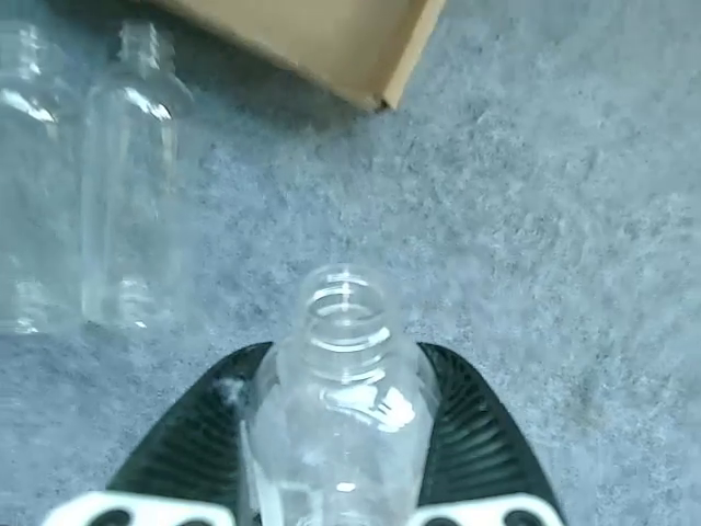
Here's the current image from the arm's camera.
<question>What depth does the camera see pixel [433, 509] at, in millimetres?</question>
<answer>Roughly 76 millimetres</answer>
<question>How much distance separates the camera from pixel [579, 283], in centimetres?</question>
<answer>Roughly 24.0 centimetres</answer>
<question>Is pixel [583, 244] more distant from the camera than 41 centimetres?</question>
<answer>No</answer>
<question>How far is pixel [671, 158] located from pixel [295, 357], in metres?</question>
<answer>Roughly 0.212 metres</answer>
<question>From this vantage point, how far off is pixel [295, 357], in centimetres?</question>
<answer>Roughly 10.9 centimetres</answer>
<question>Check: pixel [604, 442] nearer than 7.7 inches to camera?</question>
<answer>No</answer>
